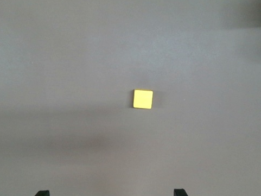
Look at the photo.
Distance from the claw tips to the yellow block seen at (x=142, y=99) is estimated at 17.1 inches.
